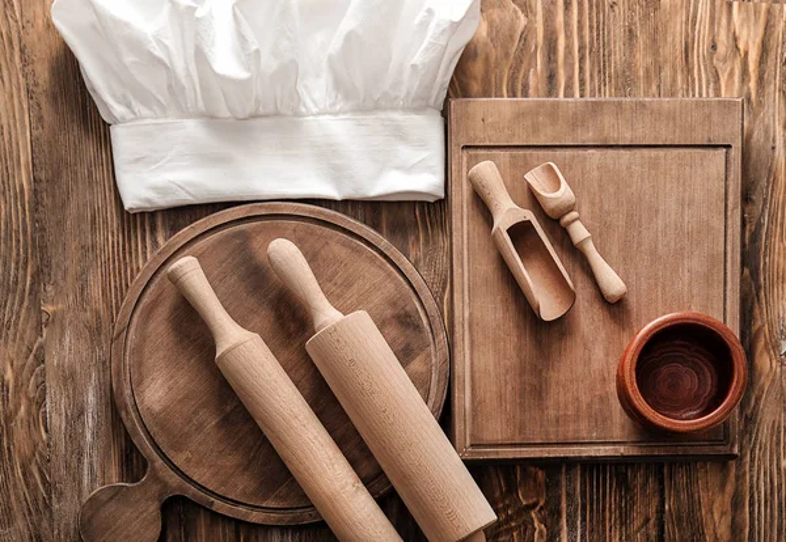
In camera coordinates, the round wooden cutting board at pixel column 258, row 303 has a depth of 41.9 inches.
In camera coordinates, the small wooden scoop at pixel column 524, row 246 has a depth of 42.1 inches.
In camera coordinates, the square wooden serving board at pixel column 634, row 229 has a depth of 42.3 inches.
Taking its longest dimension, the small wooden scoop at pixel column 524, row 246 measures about 6.0 inches.
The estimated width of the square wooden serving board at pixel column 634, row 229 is 10.6 inches.
